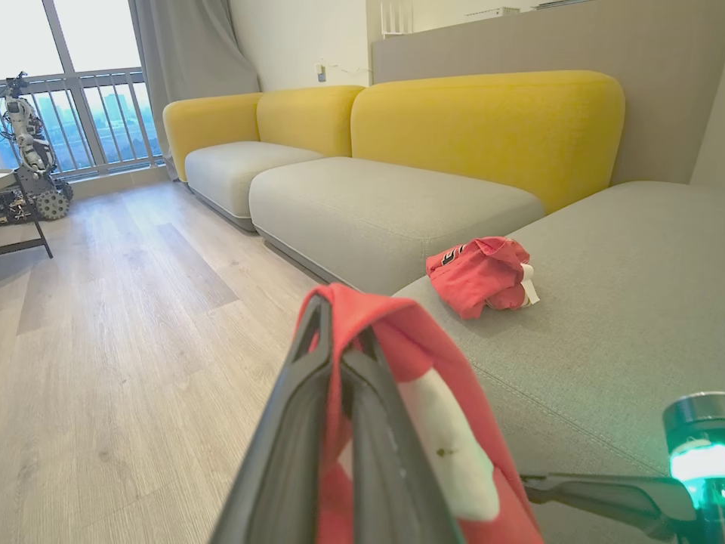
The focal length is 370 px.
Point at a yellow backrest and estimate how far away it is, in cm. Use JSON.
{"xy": [519, 131], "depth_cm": 117.6}
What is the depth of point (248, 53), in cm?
328.8
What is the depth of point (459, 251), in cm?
58.7
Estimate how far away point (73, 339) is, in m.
1.219
